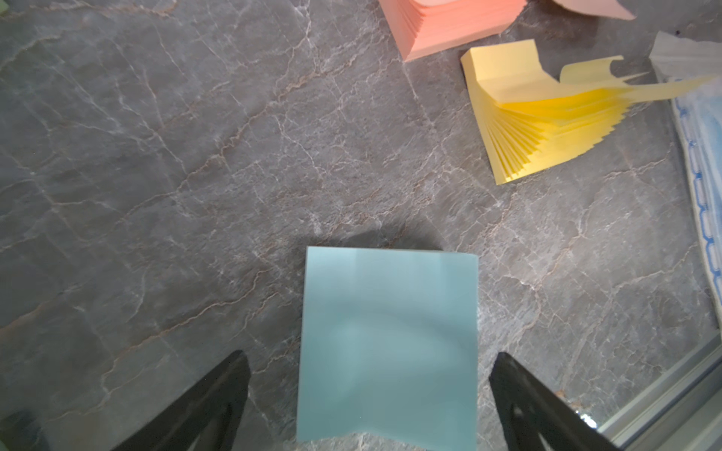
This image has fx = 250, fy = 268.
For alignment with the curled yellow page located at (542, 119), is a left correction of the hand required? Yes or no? No
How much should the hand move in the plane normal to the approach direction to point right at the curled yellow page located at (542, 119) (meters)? 0.088m right / 0.075m up
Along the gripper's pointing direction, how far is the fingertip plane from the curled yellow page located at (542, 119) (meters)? 0.073m
